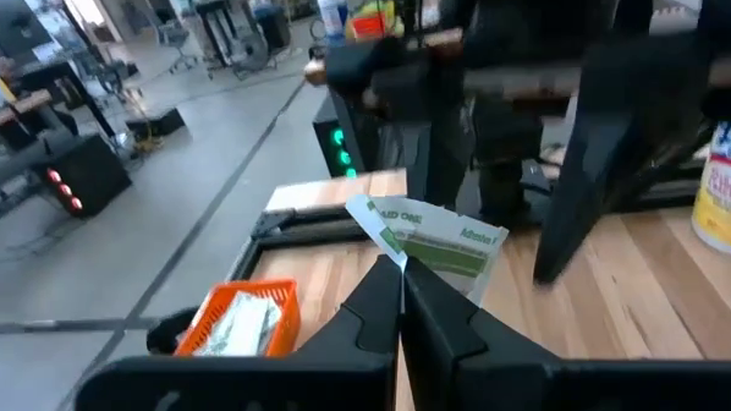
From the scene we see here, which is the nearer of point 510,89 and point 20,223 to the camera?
point 510,89

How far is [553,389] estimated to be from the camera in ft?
0.121

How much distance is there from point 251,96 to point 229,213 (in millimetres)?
2432

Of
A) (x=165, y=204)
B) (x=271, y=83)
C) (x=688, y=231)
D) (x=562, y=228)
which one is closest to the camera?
(x=562, y=228)

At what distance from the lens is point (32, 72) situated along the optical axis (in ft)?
10.054

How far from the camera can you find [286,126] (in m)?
3.413

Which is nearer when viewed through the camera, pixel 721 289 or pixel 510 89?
pixel 510 89

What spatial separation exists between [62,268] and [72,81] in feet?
6.129

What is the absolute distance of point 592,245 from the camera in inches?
17.96

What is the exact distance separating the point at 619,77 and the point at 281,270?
19.98 inches

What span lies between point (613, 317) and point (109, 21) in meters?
6.766

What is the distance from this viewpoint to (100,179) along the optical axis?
2996 millimetres

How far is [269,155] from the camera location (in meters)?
3.001

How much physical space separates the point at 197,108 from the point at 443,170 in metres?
4.985

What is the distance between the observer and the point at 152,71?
5.839 meters

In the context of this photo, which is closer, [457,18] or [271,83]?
[457,18]

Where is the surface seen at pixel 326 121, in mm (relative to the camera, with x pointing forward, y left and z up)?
(1946, 188, 408)

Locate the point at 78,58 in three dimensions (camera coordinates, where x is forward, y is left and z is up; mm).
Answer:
(3530, 2553, 1312)

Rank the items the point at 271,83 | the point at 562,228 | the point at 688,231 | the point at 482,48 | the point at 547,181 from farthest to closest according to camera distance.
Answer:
the point at 271,83 > the point at 547,181 > the point at 688,231 > the point at 482,48 > the point at 562,228

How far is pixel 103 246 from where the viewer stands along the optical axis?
2.535m

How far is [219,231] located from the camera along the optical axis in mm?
2316

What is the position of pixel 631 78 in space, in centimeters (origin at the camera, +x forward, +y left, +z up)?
(11.4, -7.7, 3.7)

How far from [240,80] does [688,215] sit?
207.86 inches
